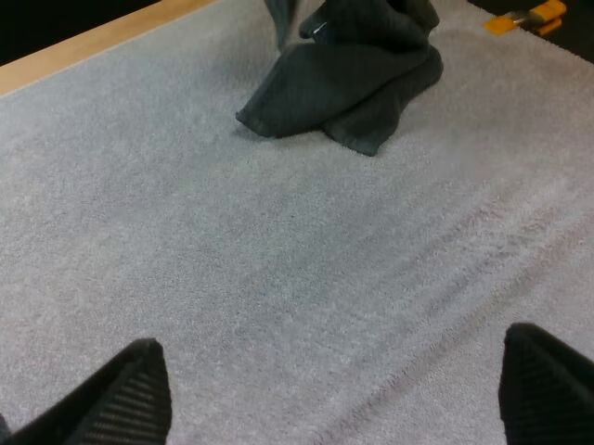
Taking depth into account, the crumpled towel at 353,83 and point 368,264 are 0.191 meters apart.
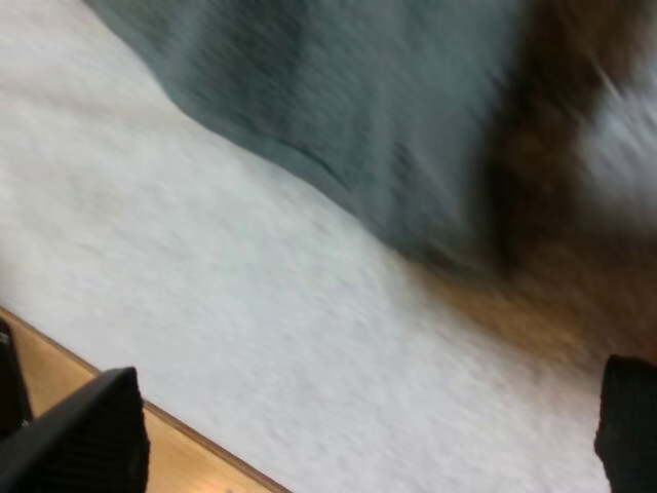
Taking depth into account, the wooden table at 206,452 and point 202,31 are 0.170 meters apart.
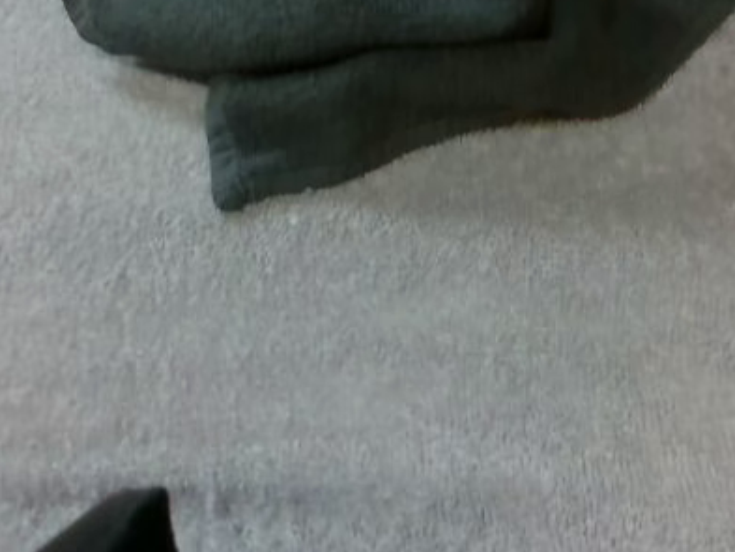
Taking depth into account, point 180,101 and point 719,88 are 0.213 meters apart.
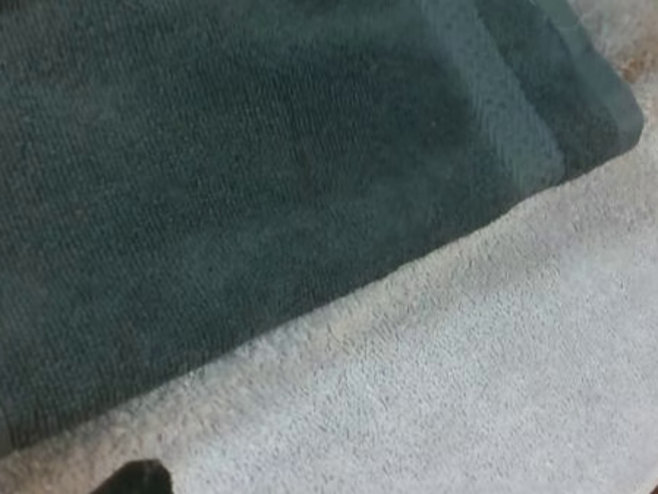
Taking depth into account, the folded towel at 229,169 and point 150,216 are 0.034 meters apart.
